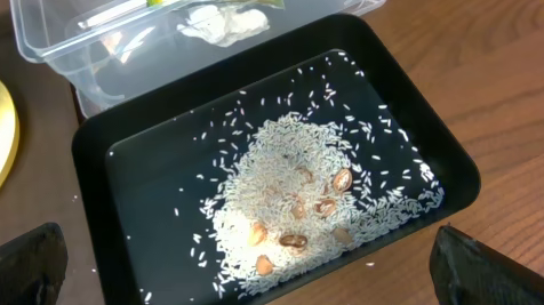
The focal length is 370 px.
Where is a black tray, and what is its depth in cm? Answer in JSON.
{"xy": [149, 129], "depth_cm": 33.7}
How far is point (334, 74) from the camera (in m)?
0.34
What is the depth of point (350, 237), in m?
0.28
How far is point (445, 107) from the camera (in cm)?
31.0
